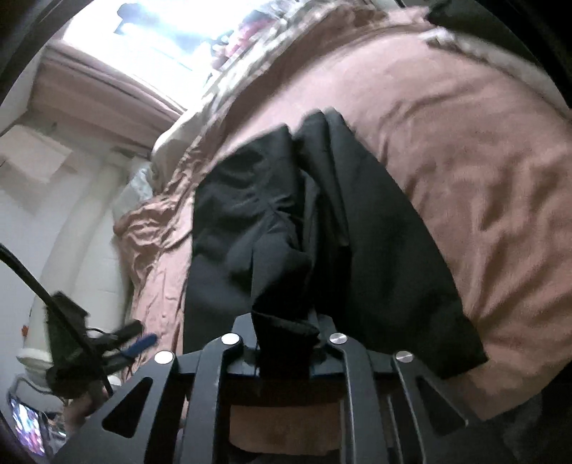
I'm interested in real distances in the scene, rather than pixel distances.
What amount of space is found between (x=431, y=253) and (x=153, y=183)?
132.2cm

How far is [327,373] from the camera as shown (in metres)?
0.064

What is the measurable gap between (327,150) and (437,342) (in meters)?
0.173

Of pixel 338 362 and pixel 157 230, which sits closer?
pixel 338 362

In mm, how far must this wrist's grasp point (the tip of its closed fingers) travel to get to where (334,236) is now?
52

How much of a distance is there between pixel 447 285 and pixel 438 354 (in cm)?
4.2

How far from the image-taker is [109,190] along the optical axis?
1.227 m

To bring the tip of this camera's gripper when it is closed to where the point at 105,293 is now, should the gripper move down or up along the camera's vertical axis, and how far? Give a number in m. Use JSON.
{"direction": "down", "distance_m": 0.243}

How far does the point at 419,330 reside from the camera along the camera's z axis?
104mm

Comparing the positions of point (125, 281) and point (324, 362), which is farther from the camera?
point (125, 281)

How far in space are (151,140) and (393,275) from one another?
1764 mm

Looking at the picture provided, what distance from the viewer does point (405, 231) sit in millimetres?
134

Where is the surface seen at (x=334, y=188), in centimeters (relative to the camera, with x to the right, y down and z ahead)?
(4.0, -3.8, 16.6)

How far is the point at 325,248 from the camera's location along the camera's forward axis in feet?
0.442

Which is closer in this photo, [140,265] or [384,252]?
[384,252]

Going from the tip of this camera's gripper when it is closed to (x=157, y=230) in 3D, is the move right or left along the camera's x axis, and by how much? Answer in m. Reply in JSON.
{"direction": "left", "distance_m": 0.544}

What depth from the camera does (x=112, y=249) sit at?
1.017 meters

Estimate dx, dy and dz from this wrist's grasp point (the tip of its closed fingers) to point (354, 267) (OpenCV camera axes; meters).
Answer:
(0.045, -0.018, 0.008)

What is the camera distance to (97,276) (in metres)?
0.872

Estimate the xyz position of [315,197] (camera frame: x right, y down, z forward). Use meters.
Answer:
(0.023, -0.028, 0.148)

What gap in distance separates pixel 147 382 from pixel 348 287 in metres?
0.121

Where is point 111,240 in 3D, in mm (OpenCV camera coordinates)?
(-1011, 11, 1045)

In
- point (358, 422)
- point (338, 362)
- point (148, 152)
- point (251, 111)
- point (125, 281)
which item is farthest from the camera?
point (148, 152)

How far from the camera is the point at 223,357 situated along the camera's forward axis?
0.068 metres

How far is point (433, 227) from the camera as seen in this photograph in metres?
0.139

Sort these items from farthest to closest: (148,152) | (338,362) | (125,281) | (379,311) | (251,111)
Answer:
1. (148,152)
2. (125,281)
3. (251,111)
4. (379,311)
5. (338,362)

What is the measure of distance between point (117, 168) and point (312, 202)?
1.898m
